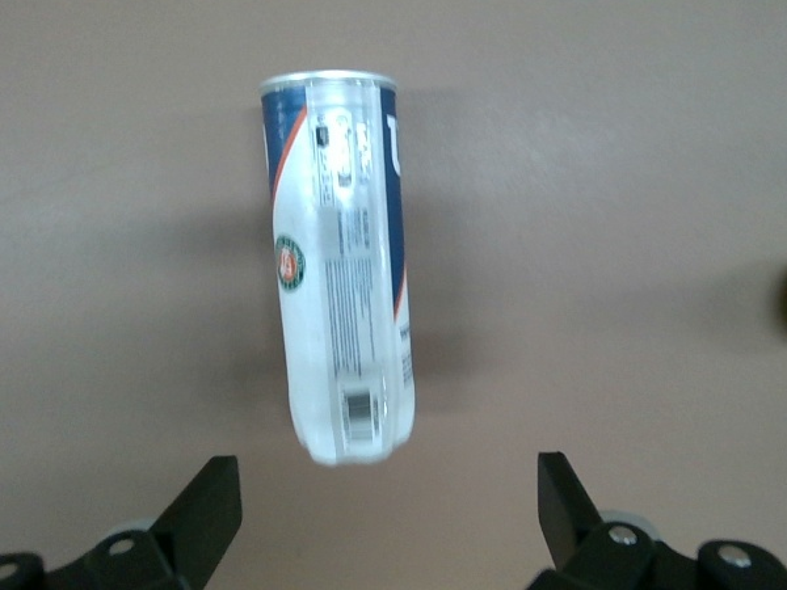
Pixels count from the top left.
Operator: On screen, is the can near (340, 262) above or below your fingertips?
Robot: Above.
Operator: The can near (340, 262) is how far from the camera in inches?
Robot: Roughly 9.3 inches.
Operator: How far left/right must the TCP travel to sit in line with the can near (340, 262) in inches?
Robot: Left 1.1 inches.
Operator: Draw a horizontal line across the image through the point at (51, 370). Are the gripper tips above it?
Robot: No.
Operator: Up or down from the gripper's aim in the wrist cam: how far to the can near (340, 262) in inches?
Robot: Up 2.3 inches.
